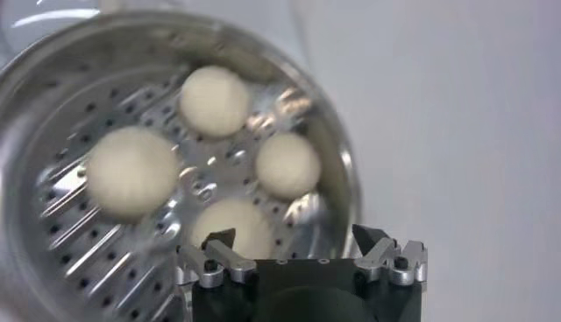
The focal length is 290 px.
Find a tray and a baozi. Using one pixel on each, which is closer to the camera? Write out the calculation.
Tray: at (96, 249), depth ≈ 23.5 cm
Baozi: at (288, 164), depth ≈ 29.7 cm
Depths: 23.5 < 29.7
Closer to the camera: tray
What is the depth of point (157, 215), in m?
0.266
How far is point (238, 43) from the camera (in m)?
0.305
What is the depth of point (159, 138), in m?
0.251
